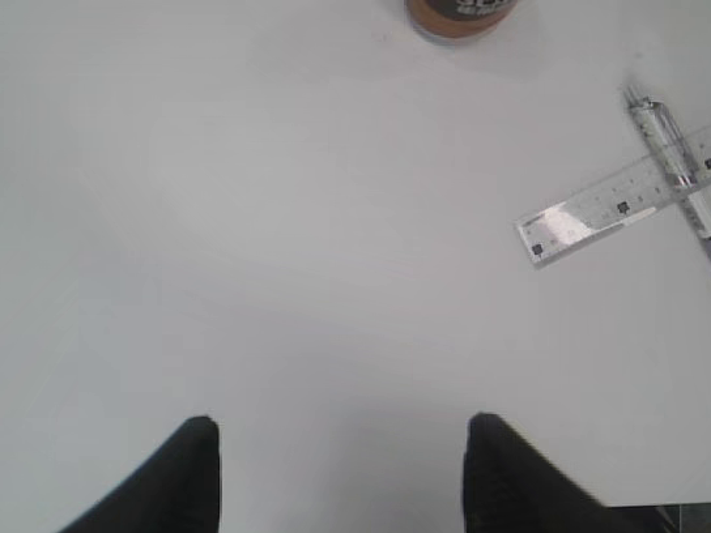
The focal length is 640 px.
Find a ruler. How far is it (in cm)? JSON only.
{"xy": [626, 196], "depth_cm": 35.1}
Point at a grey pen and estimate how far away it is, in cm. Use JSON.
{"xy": [652, 118], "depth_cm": 34.6}
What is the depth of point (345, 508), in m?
0.361
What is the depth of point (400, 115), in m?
0.349
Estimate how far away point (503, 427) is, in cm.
11.2
